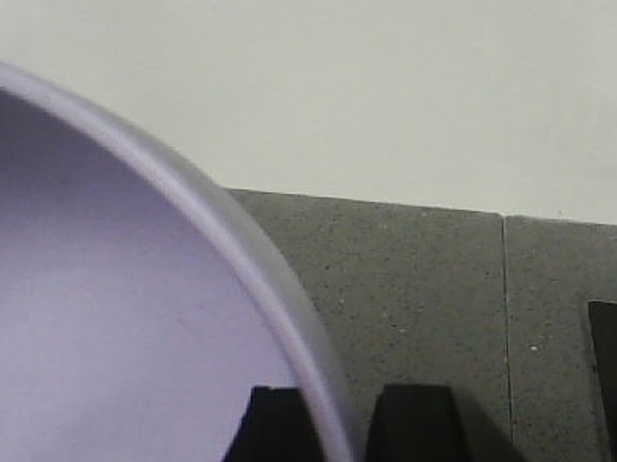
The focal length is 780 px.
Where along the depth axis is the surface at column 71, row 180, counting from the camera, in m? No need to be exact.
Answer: I'd say 0.14 meters.
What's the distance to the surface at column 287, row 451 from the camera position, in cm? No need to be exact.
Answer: Approximately 10 centimeters.
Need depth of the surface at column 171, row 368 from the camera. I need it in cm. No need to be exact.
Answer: Roughly 15 centimeters from the viewpoint.
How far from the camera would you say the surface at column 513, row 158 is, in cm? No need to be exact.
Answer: The surface at column 513, row 158 sits about 64 centimeters away.
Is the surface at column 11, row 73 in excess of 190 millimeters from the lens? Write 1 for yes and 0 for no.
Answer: 0
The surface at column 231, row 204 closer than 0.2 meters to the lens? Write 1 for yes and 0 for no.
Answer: 1
